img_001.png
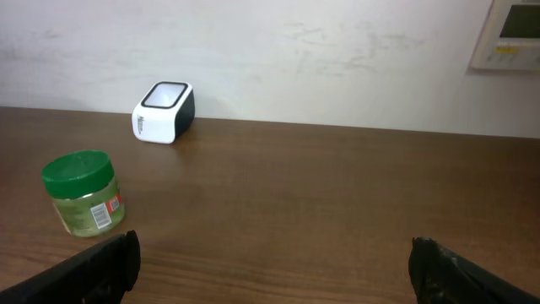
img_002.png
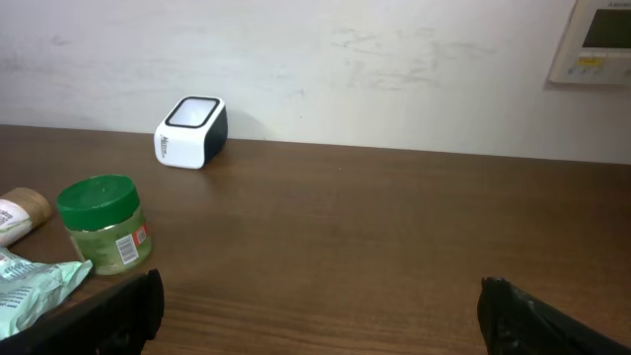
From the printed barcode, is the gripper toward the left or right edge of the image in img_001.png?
right

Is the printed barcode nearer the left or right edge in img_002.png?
left

